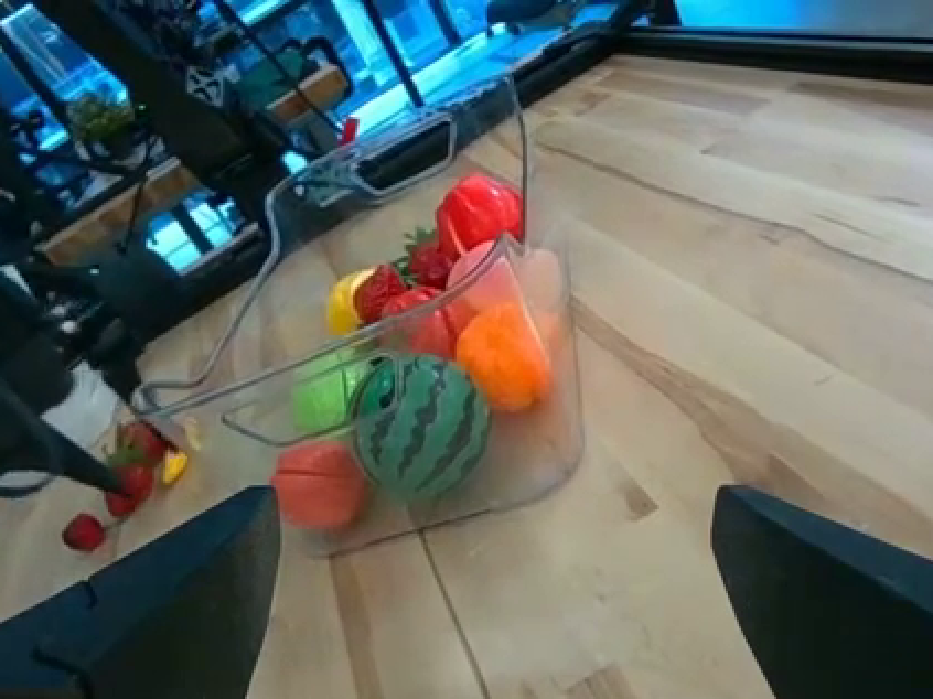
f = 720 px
(1) I'd like to know the width of the striped dark green ball at pixel <417, 426>. [cm]
Solution: 5.8 centimetres.
(2) Please tell me the depth of the striped dark green ball at pixel <417, 426> as seen from the camera. [cm]
Solution: 28.7 centimetres.
